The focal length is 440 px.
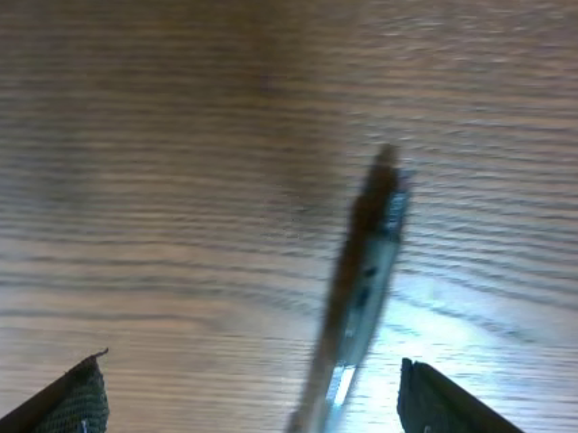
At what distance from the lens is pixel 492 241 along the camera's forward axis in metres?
0.130

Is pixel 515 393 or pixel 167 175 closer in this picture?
pixel 167 175

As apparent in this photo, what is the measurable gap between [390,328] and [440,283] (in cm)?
2.0

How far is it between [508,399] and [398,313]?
5.0 cm

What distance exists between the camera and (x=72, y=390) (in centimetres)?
7.4

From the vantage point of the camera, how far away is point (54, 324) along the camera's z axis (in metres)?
0.132

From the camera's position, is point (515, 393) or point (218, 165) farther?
point (515, 393)

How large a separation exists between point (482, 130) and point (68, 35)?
110mm

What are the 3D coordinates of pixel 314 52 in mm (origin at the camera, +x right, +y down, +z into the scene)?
(6, -42, 112)

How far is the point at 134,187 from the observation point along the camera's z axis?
0.120m

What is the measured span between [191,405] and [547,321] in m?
0.116

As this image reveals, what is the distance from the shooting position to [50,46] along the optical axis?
108mm

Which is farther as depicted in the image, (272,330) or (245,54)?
(272,330)

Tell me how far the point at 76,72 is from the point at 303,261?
81mm

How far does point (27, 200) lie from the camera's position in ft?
0.394

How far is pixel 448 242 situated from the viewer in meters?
0.130

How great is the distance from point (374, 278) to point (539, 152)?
5.6cm

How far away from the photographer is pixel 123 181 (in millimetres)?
120

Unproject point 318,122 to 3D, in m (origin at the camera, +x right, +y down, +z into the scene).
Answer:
(0.008, -0.025, 0.117)

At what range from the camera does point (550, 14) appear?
0.112 meters

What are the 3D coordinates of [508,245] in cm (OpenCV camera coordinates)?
(6.3, 0.8, 13.1)
